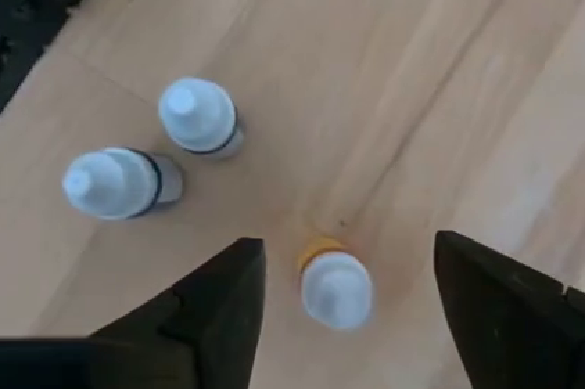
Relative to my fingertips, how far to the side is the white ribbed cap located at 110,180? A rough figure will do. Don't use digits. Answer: fifty-three millimetres to the left
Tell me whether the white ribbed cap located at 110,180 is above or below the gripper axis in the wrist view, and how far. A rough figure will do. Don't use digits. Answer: twenty millimetres up
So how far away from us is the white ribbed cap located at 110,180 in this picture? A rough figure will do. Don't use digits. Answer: ninety-six millimetres
